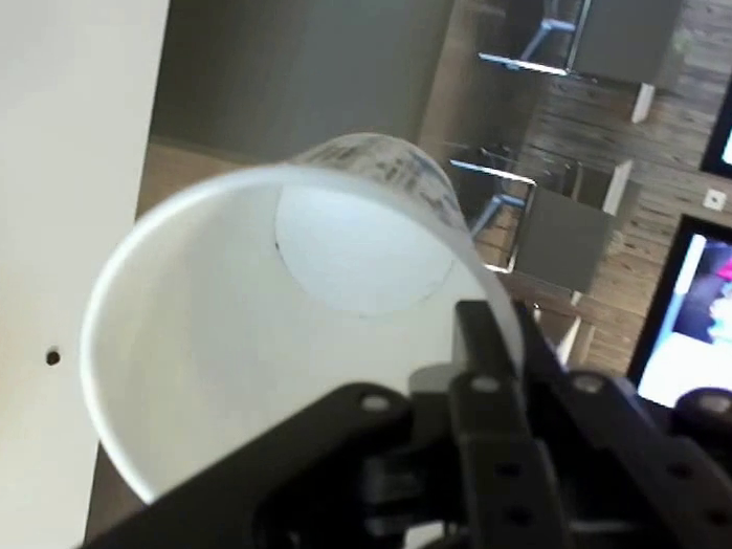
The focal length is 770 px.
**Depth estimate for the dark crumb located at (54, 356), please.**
1.5 feet

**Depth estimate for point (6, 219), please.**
1.3 feet

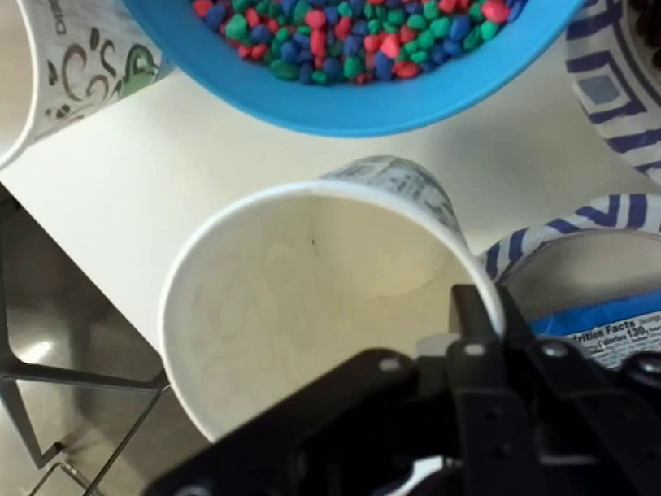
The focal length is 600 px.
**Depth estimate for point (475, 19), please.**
0.7 feet

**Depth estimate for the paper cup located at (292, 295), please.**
0.7 feet

